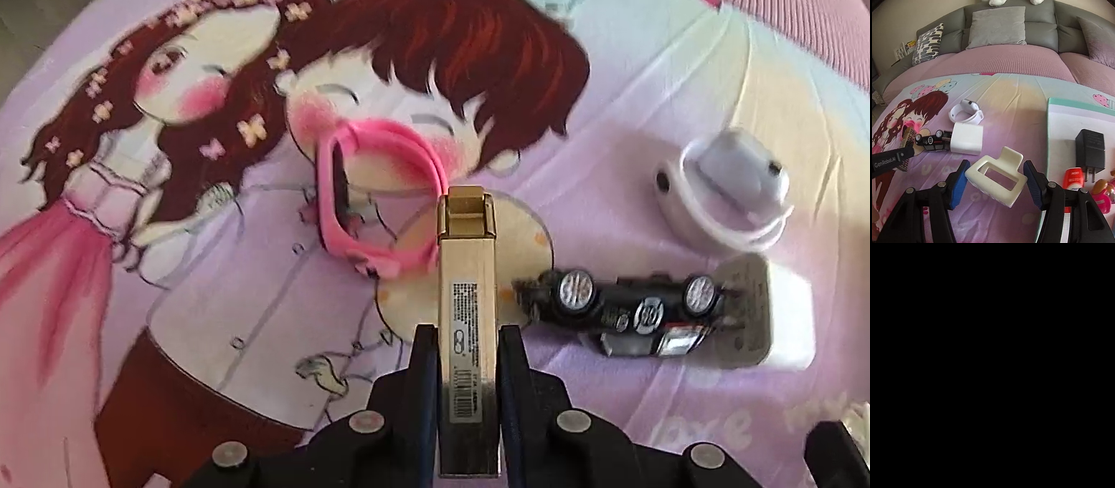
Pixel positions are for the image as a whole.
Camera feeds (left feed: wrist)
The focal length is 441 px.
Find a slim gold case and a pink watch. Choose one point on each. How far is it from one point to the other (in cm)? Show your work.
Slim gold case: at (466, 307), depth ≈ 10.7 cm
Pink watch: at (367, 199), depth ≈ 16.6 cm
Offset across the image ≈ 4.8 cm
Depth offset = 16.6 - 10.7 = 5.9 cm
Straight-line distance = sqrt(offset across the image^2 + depth offset^2) = sqrt(4.8^2 + 5.9^2) = 7.6 cm
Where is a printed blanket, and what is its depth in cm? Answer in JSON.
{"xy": [177, 271], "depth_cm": 14.9}
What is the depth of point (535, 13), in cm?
21.0
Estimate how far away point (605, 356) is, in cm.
13.0
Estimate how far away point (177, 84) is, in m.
0.184
